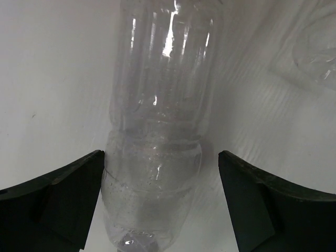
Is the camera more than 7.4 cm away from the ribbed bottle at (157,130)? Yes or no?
Yes.
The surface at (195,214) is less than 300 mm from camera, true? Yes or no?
Yes.
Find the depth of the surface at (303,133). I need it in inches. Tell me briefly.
The surface at (303,133) is at a depth of 6.1 in.
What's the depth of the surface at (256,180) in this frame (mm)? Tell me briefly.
The range from the camera to the surface at (256,180) is 86 mm.
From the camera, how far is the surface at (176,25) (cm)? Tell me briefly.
The camera sees the surface at (176,25) at a depth of 14.2 cm.
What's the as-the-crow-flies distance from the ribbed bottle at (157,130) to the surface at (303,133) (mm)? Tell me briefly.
The distance separating the ribbed bottle at (157,130) and the surface at (303,133) is roughly 110 mm.
